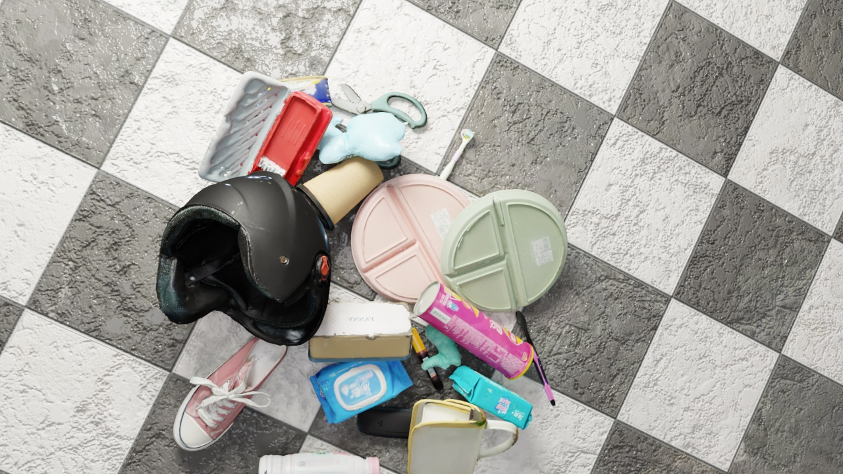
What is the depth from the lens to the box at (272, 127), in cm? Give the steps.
Edges: (265, 75), (215, 183)
Physical span across the view ≈ 18.9 cm
Apparent span = √((265 − 215)² + (183 − 75)²) = 119 px
Focal length ≈ 600 px
Depth = focal length × physical span / apparent span = 600 × 18.9 / 119 = 95.3 cm
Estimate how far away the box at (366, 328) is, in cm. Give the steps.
Edges: (309, 340), (412, 338)
Physical span across the view ≈ 17.0 cm
Apparent span = √((412 − 309)² + (340 − 338)²) = 103 px
Depth = focal length × physical span / apparent span = 600 × 17.0 / 103 = 99.0 cm
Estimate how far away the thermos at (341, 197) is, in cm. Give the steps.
Edges: (316, 207), (376, 163)
Physical span across the view ≈ 12.2 cm
Apparent span = √((376 − 316)² + (207 − 163)²) = 74 px
Depth = focal length × physical span / apparent span = 600 × 12.2 / 74 = 98.9 cm
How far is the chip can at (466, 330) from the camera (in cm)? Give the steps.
Edges: (421, 294), (528, 368)
Physical span across the view ≈ 22.1 cm
Apparent span = √((528 − 421)² + (368 − 294)²) = 130 px
Depth = focal length × physical span / apparent span = 600 × 22.1 / 130 = 102.0 cm
